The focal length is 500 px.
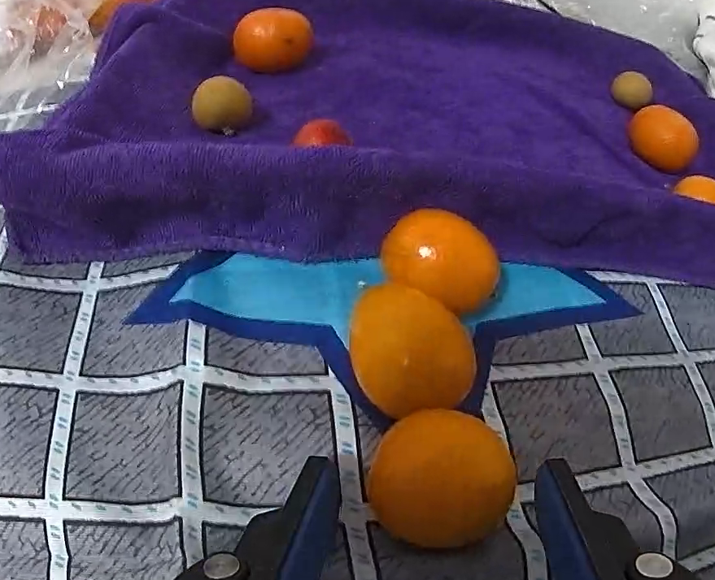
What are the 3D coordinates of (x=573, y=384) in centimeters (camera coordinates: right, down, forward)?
(6.7, 2.9, 14.5)

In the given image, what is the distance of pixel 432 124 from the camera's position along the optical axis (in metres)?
0.223

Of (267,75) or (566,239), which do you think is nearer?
(566,239)

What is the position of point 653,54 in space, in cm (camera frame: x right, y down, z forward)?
(20.2, -17.8, 28.5)

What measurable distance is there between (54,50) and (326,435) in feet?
0.899

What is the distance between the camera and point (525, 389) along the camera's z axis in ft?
0.470

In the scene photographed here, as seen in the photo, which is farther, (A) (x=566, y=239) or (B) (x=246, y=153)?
(A) (x=566, y=239)

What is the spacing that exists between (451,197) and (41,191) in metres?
0.131

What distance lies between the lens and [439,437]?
105 mm

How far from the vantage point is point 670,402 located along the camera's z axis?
14.2cm

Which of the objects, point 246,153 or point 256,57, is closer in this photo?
point 246,153

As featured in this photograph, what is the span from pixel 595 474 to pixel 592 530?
0.056 meters

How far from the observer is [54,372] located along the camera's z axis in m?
0.130

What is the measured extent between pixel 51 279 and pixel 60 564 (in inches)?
3.77

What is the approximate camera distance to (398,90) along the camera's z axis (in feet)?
0.787

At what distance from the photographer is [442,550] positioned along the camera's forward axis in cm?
10.9

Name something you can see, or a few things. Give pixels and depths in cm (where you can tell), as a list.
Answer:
- purple towel (429, 121): 22.4 cm
- red fruit (322, 134)

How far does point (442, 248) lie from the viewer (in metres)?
0.142
